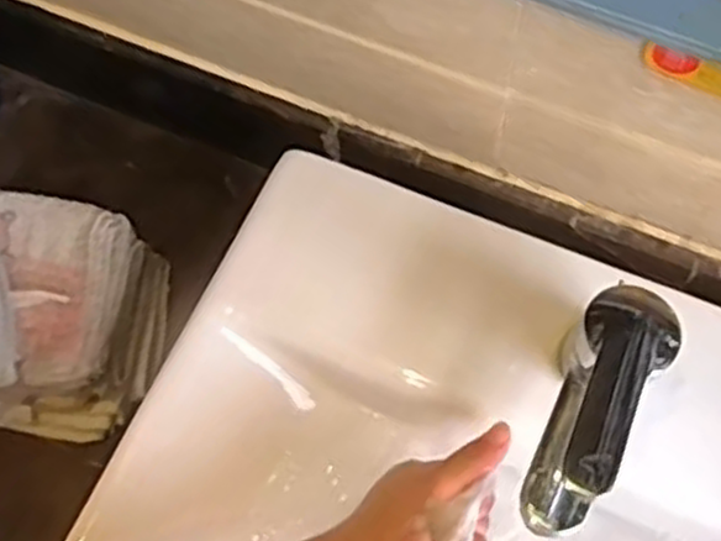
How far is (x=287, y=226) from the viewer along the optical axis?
55.0cm

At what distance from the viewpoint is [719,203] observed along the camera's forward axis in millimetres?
529

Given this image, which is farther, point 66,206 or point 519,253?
point 66,206

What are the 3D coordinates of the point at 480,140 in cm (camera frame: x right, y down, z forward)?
(7.8, -8.4, 57.8)

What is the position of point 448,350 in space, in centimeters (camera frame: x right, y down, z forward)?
(5.1, 4.5, 51.7)

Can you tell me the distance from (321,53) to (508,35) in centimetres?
14.4

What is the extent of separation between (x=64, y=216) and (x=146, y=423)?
0.530 ft

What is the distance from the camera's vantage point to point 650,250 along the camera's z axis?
0.578 meters

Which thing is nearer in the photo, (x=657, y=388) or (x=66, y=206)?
(x=657, y=388)

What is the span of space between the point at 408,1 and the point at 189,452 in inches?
10.87

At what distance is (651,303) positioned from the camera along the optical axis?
0.412 meters

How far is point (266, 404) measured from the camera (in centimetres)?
53.1

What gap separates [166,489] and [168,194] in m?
0.259

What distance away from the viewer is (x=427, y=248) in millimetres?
541

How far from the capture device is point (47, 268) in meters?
0.605

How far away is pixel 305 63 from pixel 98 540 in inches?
12.26

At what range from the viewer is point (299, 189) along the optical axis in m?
0.555

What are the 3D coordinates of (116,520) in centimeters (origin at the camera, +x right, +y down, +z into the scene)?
(-13.1, 13.6, 50.9)

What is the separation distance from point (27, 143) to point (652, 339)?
53.8 cm

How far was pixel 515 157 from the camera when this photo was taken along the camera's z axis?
57.6 cm
